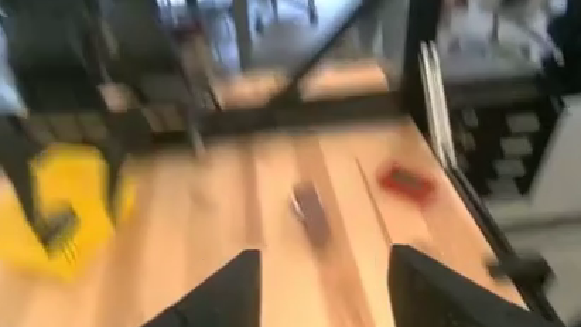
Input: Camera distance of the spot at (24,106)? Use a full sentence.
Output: The range from the camera to the spot at (24,106) is 32.2 cm.
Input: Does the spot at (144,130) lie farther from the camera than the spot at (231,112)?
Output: no
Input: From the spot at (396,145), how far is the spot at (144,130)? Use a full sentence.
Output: The Euclidean distance from the spot at (396,145) to the spot at (144,130) measures 37.8 cm.
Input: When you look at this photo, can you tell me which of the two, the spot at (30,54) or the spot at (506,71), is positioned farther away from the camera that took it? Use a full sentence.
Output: Ranking the spot at (30,54) and the spot at (506,71) by depth, the farther comes out as the spot at (506,71).
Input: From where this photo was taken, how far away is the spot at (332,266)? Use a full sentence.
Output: Measured from the camera, the spot at (332,266) is 46.3 cm away.
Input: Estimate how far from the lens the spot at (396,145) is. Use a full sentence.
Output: The spot at (396,145) lies at roughly 62.6 cm from the camera.
